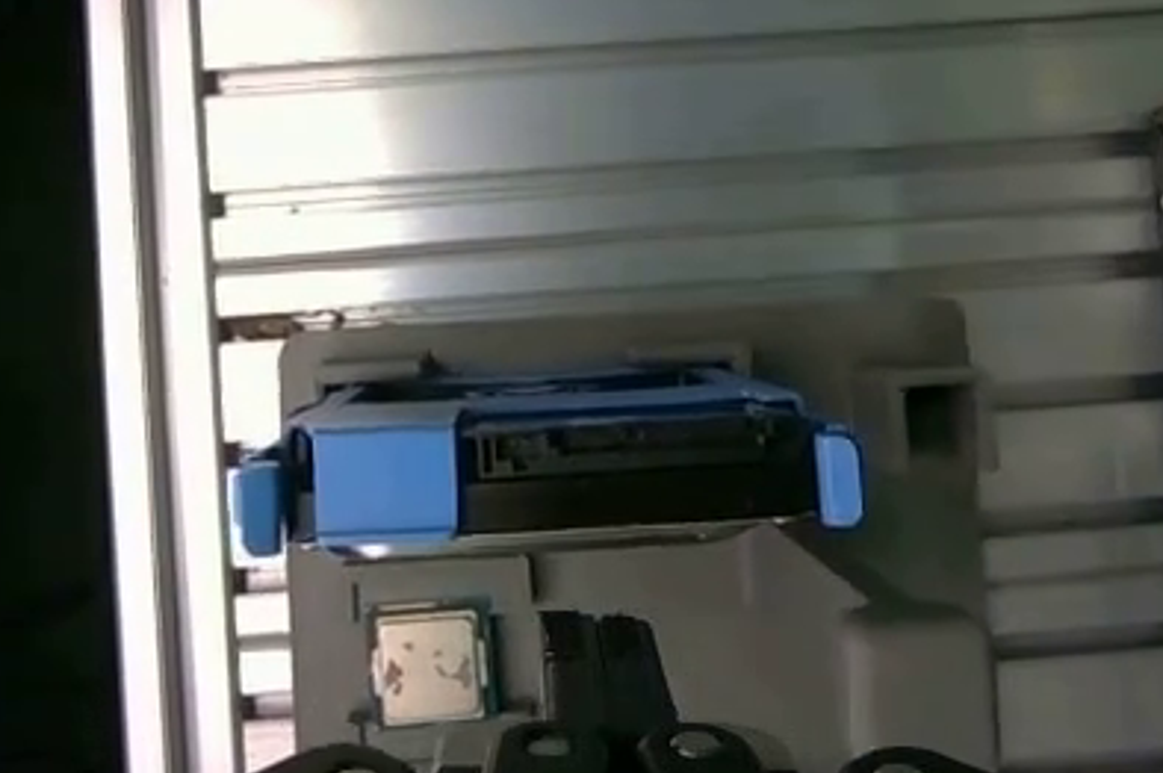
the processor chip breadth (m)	0.034
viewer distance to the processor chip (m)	0.347
